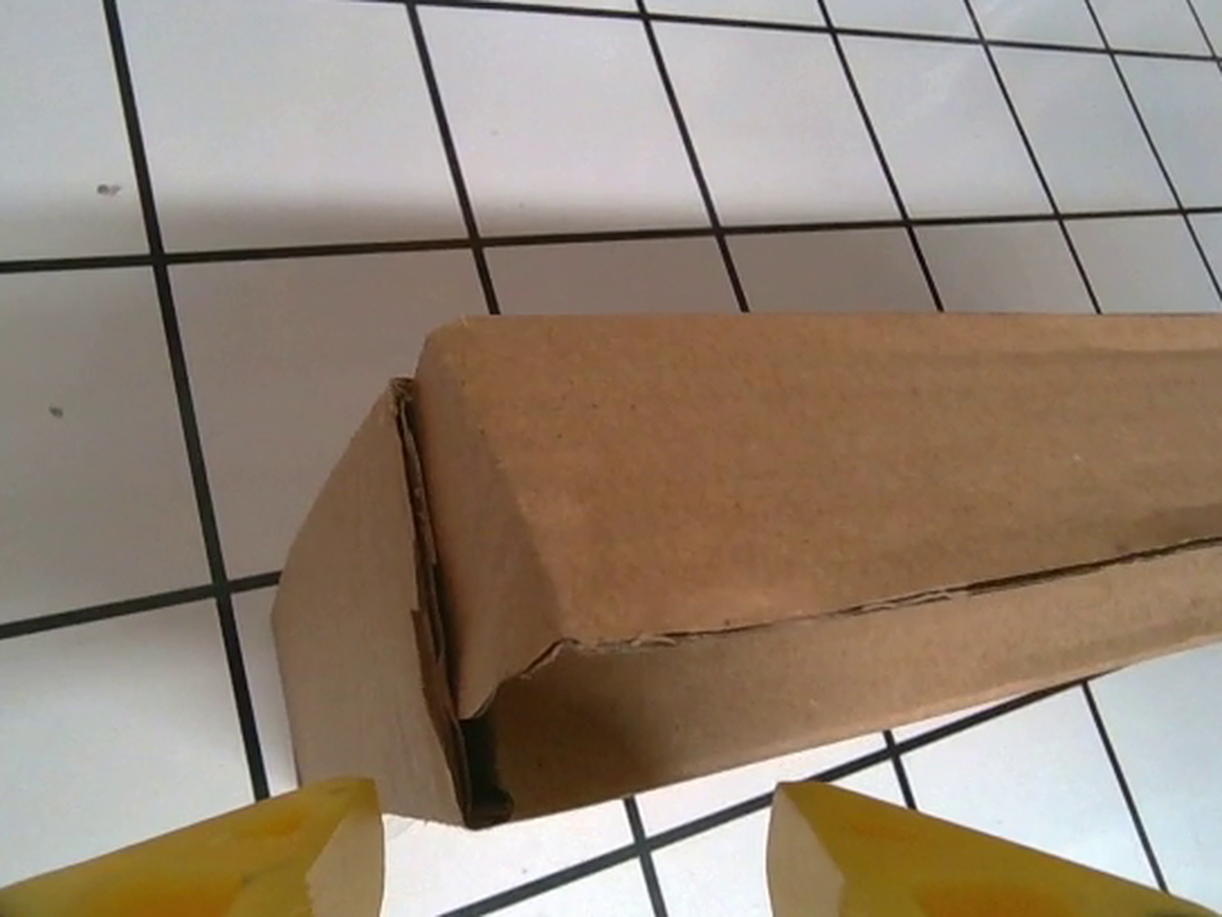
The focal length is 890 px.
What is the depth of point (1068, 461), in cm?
12.8
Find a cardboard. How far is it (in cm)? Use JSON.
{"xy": [614, 556], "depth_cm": 8.4}
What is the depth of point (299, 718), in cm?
21.3
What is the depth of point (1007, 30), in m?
0.453
